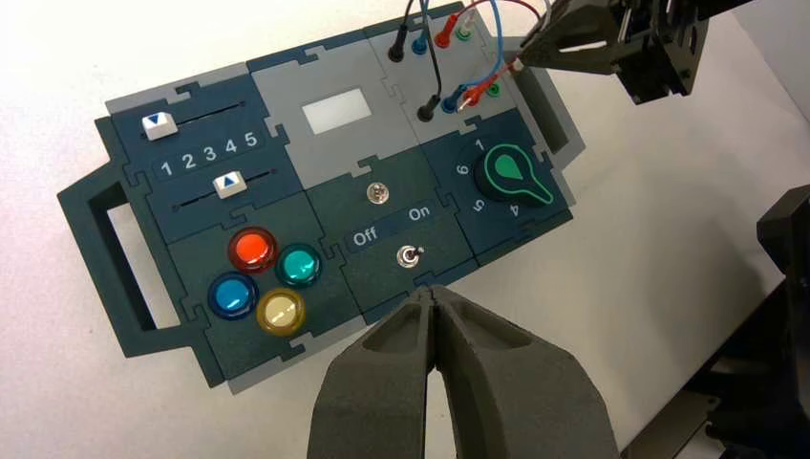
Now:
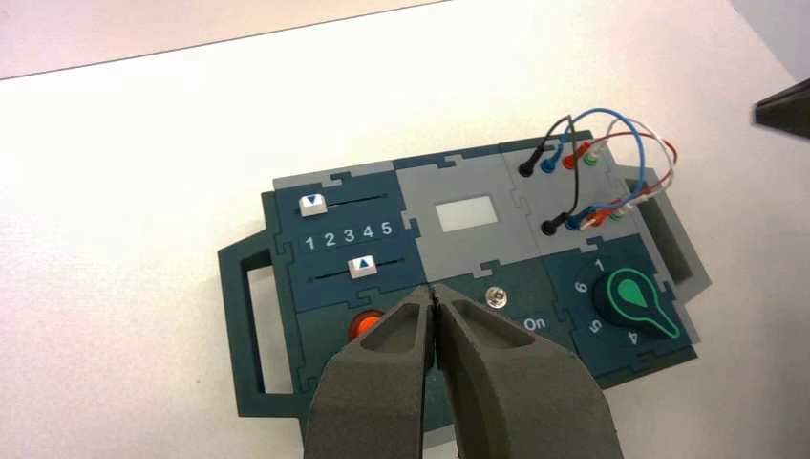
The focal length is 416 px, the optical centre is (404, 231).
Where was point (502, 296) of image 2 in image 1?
[383, 191]
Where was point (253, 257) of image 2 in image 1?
[104, 194]
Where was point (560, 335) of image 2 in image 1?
[445, 219]
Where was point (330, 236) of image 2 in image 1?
[189, 157]
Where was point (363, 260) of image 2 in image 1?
[227, 177]
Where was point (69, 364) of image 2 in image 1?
out of view
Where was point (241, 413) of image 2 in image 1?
[128, 354]
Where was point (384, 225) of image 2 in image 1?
[247, 136]
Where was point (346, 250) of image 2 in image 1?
[209, 169]
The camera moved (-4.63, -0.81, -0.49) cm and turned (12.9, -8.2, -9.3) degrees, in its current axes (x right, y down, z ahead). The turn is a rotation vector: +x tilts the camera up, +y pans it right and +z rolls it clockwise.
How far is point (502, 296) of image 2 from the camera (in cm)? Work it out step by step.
In image 1: (383, 191)
Lens distortion: small
With the camera's turn undone = (383, 191) rotated by (-12.9, 8.2, 9.3) degrees = (442, 287)
Disparity in x = 442 − 502 = -60 px
Pixels from centre = 442 − 404 = 38 px
Depth = (focal length × move right − pixels from centre × move ahead) / disparity = (416 × (-4.63) − 38 × (-0.49)) / (-60) = (-1926.08 − (-18.62)) / (-60) = -1907.46 / (-60) = 31.8 cm
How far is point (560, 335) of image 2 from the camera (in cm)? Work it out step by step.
In image 1: (445, 219)
Lens distortion: small
With the camera's turn undone = (445, 219) rotated by (-12.9, 8.2, 9.3) degrees = (502, 327)
Disparity in x = 502 − 560 = -58 px
Pixels from centre = 502 − 404 = 98 px
Depth = (focal length × move right − pixels from centre × move ahead) / disparity = (416 × (-4.63) − 98 × (-0.49)) / (-58) = (-1926.08 − (-48.02)) / (-58) = -1878.06 / (-58) = 32.4 cm
